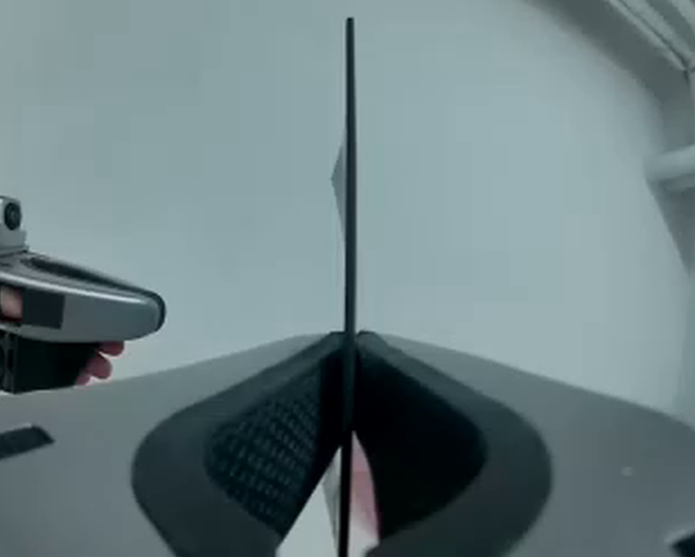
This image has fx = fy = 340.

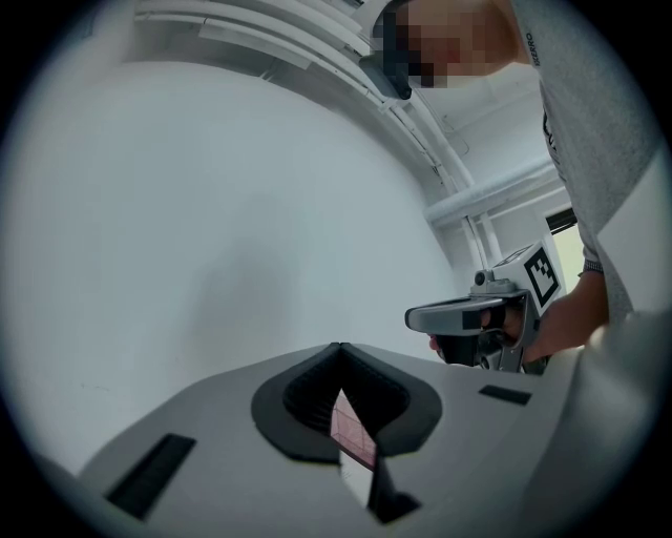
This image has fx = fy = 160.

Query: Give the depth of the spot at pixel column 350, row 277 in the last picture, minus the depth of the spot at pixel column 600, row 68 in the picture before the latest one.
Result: -62.3 cm
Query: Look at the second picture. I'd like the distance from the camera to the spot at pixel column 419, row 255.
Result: Approximately 96.1 cm
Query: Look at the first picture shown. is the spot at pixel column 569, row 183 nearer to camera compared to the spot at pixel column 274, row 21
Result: Nope
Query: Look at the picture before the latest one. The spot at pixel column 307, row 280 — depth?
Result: Approximately 89.3 cm
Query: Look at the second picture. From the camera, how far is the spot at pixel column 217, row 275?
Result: Approximately 31.0 cm
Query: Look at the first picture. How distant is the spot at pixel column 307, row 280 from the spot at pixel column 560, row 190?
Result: Approximately 97.4 cm
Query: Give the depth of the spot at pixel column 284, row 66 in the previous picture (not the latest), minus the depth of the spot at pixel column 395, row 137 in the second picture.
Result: -55.9 cm
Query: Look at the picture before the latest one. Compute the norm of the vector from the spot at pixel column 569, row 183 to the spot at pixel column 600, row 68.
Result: Approximately 69.9 cm
